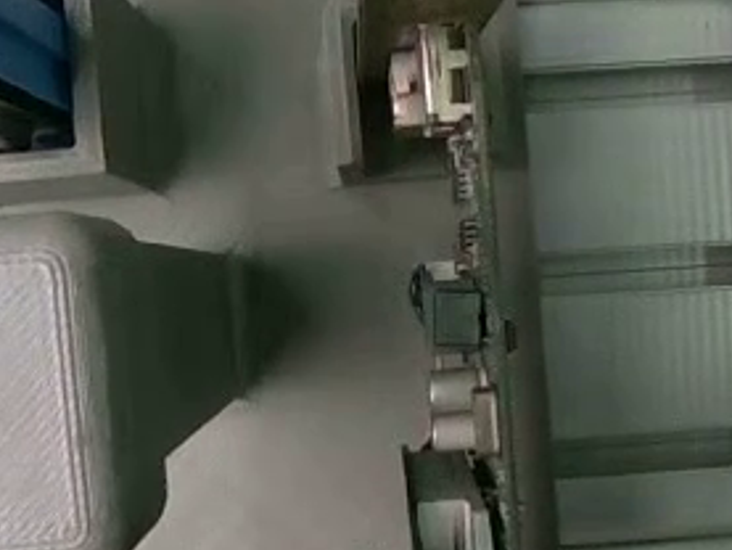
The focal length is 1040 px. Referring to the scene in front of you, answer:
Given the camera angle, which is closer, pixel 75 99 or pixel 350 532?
pixel 75 99

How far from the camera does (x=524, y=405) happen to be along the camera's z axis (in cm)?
21.9

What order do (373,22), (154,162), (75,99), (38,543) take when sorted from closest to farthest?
(38,543), (373,22), (75,99), (154,162)

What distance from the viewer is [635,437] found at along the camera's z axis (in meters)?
0.220

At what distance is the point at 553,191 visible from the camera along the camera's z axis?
22.0 centimetres

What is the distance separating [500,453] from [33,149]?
0.096 metres

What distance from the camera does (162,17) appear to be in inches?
8.60

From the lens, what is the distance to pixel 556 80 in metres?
0.220

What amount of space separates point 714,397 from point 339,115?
0.101 meters

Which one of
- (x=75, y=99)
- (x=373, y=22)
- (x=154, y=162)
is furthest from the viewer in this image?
(x=154, y=162)

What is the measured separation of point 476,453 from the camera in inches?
5.74

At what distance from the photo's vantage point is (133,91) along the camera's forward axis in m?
0.196

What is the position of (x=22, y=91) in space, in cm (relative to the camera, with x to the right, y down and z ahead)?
(-5.2, -2.8, 16.1)

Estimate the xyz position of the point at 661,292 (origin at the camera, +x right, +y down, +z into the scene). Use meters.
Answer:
(0.063, 0.004, 0.219)

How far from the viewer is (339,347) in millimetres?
218

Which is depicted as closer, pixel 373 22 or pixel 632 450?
pixel 373 22

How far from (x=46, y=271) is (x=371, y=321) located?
14.1cm

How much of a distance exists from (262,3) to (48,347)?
15.2 cm

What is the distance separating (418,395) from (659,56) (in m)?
0.087

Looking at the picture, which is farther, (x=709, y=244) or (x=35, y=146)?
(x=709, y=244)

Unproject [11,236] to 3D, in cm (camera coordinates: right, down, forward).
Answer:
(-2.7, -0.3, 8.0)

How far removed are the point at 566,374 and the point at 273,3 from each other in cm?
9.9

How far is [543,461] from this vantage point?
0.725 feet
